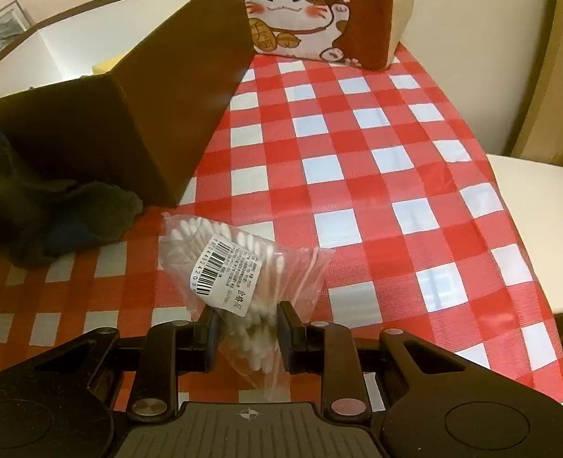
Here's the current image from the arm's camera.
The distance from the camera to pixel (180, 72) is 22.2 centimeters.
As far as I can tell, pixel (373, 162) is 25.7 centimeters from the camera.
The depth of pixel (96, 285) is 21.8 centimeters.
Pixel (353, 193) sits 24.1 centimeters from the camera.
